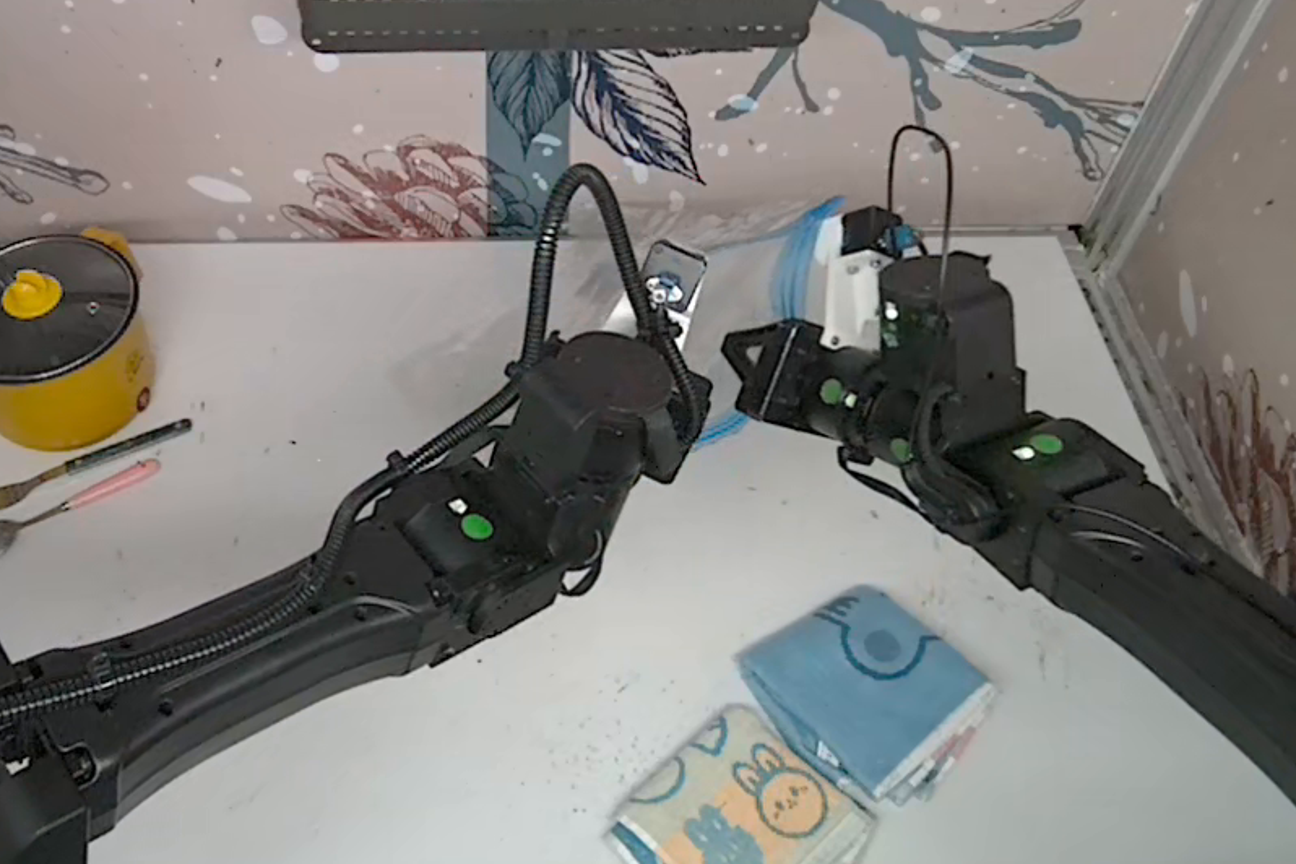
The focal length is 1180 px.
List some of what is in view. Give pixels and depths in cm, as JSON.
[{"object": "blue folded towel", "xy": [868, 684], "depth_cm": 90.4}, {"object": "glass lid yellow knob", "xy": [43, 306], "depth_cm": 99.6}, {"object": "yellow electric pot", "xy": [46, 333], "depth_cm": 109.0}]
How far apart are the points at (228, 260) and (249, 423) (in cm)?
24.2
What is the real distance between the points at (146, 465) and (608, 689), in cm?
44.9
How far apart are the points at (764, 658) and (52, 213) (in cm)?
83.8
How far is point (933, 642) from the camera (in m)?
0.918
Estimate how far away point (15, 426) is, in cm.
107.0
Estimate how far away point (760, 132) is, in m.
1.184
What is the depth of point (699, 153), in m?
1.206
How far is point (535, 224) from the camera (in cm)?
126.7
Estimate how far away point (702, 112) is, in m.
1.165
